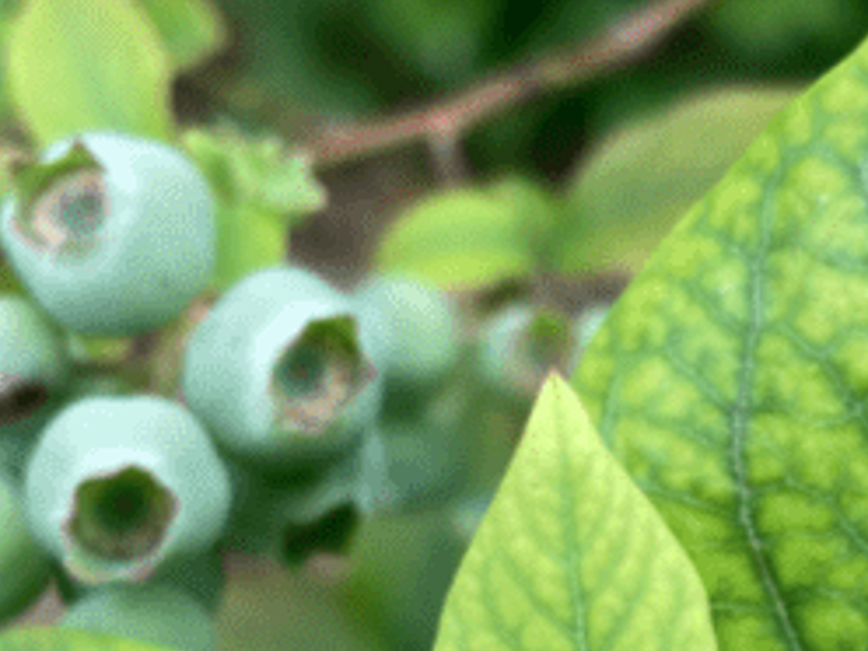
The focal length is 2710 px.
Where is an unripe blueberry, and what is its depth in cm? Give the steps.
Pixel: (110, 232)
Edges: (1, 222), (215, 246)
Span in pixels = √((215 − 1)² + (246 − 222)²) = 215 px
Real span ≈ 1.2 cm
Depth = focal length × real span ÷ span in pixels = 2710 × 1.2 ÷ 215 = 15.1 cm
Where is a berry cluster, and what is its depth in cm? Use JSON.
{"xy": [187, 449], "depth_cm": 14.4}
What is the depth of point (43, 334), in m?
0.152
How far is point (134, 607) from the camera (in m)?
0.146
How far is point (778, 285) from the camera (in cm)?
11.6
